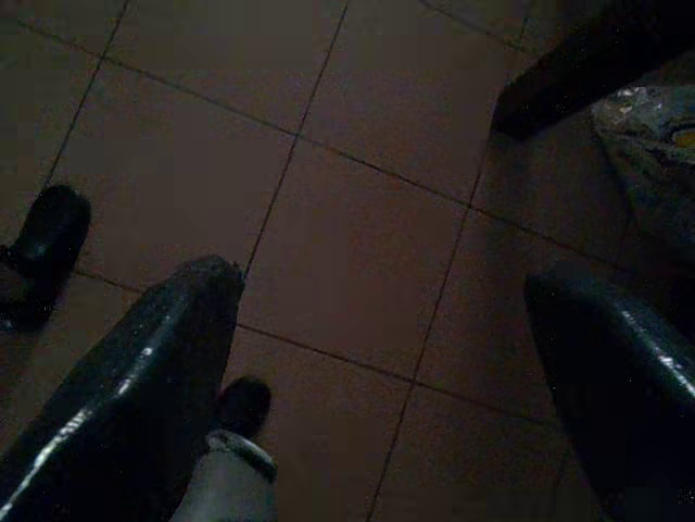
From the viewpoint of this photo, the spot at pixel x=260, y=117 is 0.64 metres away.
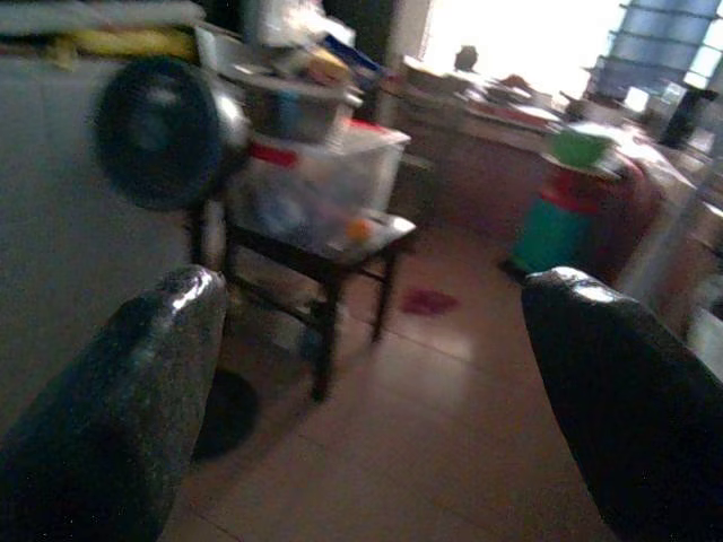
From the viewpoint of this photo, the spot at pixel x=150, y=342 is 0.07 metres away.
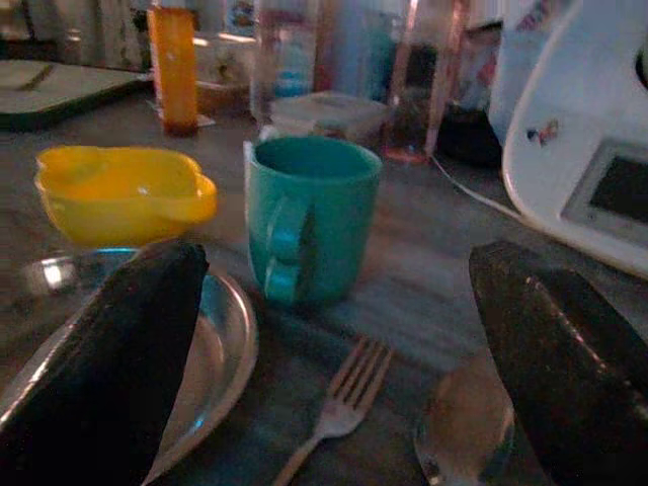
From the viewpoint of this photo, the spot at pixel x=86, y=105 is 0.59 metres away.
